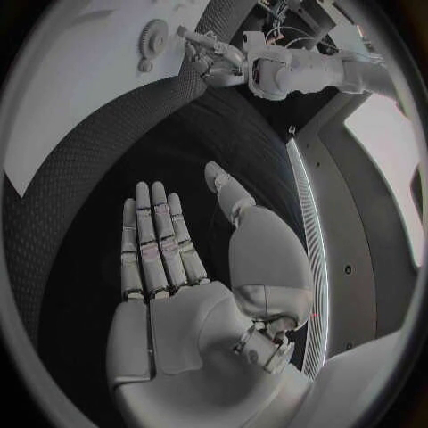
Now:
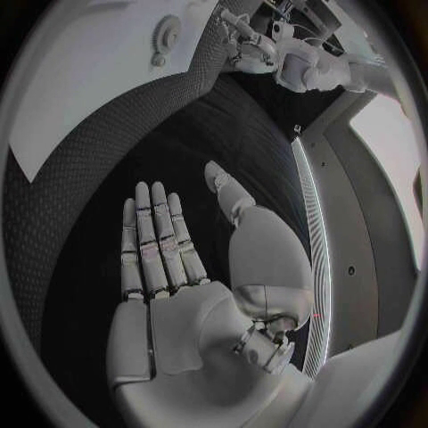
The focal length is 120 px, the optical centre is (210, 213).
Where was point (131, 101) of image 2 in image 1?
[120, 107]
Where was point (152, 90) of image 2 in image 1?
[142, 95]
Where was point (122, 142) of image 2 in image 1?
[112, 148]
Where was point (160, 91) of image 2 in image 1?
[151, 95]
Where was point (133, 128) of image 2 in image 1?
[123, 134]
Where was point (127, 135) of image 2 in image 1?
[117, 141]
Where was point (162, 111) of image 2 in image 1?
[153, 115]
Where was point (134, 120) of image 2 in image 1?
[124, 126]
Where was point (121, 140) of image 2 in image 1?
[111, 146]
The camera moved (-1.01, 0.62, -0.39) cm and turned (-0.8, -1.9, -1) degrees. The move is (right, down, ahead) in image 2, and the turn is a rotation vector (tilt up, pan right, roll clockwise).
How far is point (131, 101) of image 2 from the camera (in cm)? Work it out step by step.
Match in image 1: (120, 107)
Lens distortion: too large to triangulate
Depth by eye ≈ 15.8 cm
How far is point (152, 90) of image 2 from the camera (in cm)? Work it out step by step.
Match in image 1: (142, 95)
Lens distortion: too large to triangulate
Depth by eye ≈ 19.5 cm
